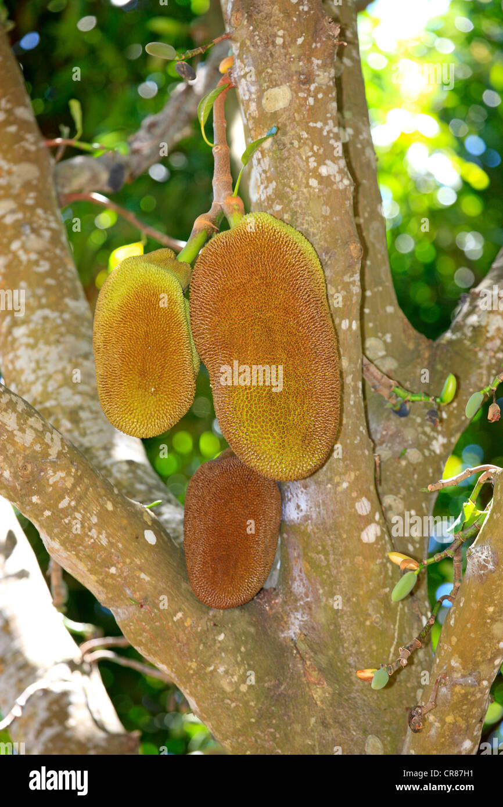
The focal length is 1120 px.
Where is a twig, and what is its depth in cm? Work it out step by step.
Pixel: (219, 184)
Endpoints: (191, 262), (229, 78)
Size in the image = √((229 − 191)² + (262 − 78)²) = 188 px
True size ≈ 28.3 cm
Depth = focal length × true size ÷ size in the image = 1120 × 28.3 ÷ 188 = 168.6 cm
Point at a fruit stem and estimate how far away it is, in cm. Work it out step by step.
Pixel: (201, 233)
Endpoints: (182, 260), (219, 205)
Size in the image = √((219 − 182)² + (260 − 205)²) = 66 px
True size ≈ 10.0 cm
Depth = focal length × true size ÷ size in the image = 1120 × 10.0 ÷ 66 = 169.7 cm
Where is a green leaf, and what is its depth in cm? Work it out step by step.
Pixel: (252, 152)
Endpoints: (233, 194), (271, 126)
Size in the image = √((271 − 233)² + (194 − 126)²) = 78 px
True size ≈ 11.3 cm
Depth = focal length × true size ÷ size in the image = 1120 × 11.3 ÷ 78 = 162.3 cm
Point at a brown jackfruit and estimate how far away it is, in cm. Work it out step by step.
Pixel: (272, 341)
Endpoints: (245, 215), (291, 477)
Size in the image = √((291 − 245)² + (477 − 215)²) = 266 px
True size ≈ 37.1 cm
Depth = focal length × true size ÷ size in the image = 1120 × 37.1 ÷ 266 = 156.2 cm
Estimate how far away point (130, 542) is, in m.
1.673
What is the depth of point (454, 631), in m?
1.532
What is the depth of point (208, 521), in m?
1.765
